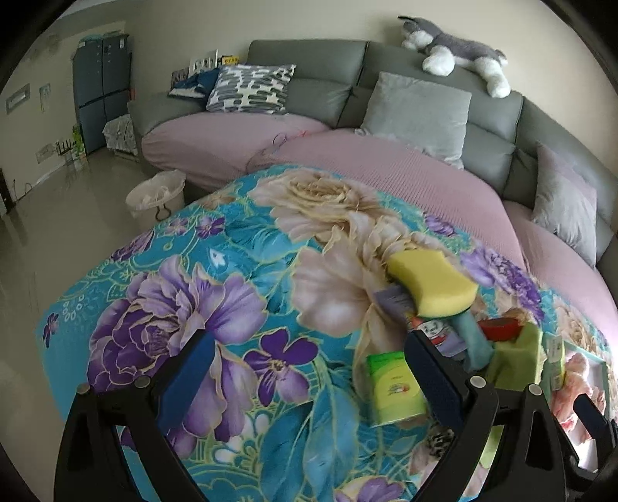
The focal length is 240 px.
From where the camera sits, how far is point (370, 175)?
1.635 ft

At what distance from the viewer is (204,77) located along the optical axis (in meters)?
0.884

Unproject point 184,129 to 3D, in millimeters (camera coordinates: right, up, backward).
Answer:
(-513, 563, -768)

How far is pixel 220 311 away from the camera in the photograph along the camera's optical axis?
0.225m

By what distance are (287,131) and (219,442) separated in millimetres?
846

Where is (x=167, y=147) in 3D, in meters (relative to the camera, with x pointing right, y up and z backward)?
(-0.585, 0.493, -0.773)

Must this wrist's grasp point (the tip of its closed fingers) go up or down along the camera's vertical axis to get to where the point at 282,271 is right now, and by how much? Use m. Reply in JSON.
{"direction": "up", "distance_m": 0.029}

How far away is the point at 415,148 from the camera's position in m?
0.683

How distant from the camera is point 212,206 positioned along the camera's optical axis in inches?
13.23

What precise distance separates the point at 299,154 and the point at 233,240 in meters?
0.382

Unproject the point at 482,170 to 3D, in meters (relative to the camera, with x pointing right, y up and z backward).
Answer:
(0.702, 0.384, -0.708)

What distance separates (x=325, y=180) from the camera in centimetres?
43.3

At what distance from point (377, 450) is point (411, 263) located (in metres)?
0.194

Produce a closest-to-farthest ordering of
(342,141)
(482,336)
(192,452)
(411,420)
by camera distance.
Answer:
(192,452) → (411,420) → (482,336) → (342,141)

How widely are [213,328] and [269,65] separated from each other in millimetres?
1453

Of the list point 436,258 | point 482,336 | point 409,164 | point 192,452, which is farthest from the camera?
point 409,164

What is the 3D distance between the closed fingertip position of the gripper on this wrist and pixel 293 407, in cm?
9.1

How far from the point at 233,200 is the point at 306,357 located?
0.861 ft

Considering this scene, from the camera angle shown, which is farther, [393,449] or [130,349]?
[130,349]

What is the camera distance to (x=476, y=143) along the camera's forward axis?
67.8 centimetres

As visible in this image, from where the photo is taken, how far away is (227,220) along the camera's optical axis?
1.037 feet

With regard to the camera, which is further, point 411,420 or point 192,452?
point 411,420

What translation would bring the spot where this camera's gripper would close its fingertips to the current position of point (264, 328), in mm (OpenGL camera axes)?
(-41, -25, -88)

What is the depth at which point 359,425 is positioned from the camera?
0.164m

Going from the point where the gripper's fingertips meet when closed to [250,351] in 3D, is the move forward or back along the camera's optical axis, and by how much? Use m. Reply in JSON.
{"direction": "forward", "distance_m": 0.070}

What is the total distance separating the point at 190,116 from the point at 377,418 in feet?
4.145
